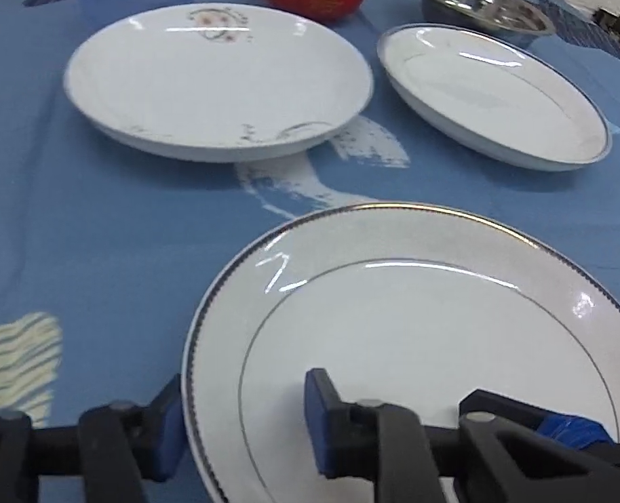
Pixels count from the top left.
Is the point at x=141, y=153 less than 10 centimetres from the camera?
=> no
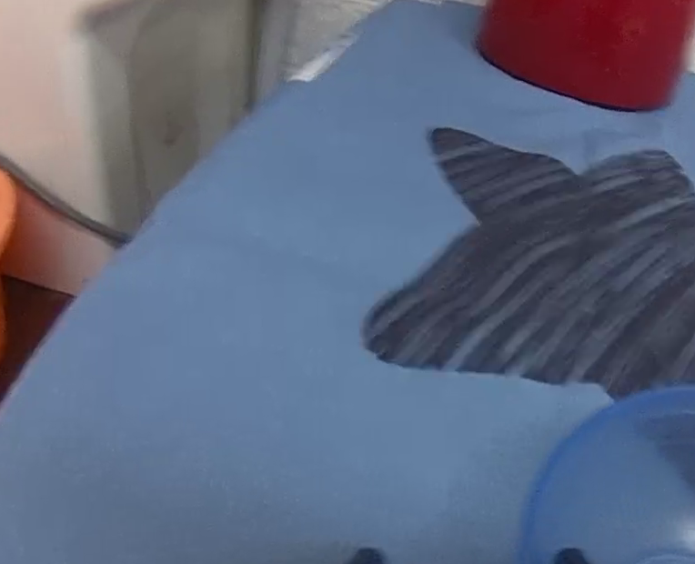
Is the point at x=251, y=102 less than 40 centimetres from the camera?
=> no
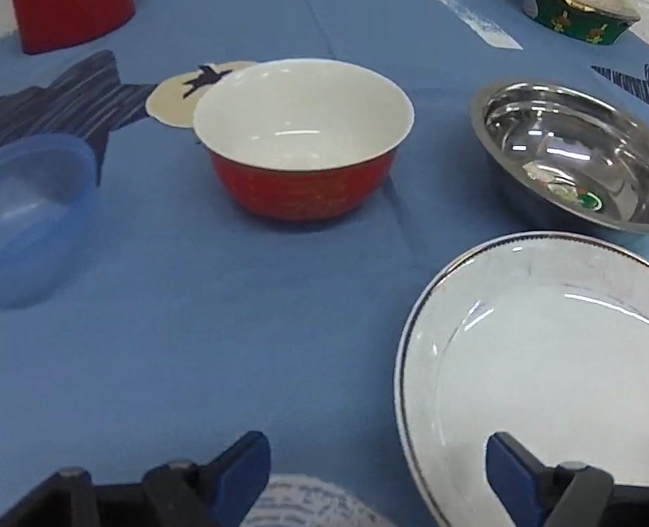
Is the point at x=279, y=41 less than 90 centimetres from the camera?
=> yes
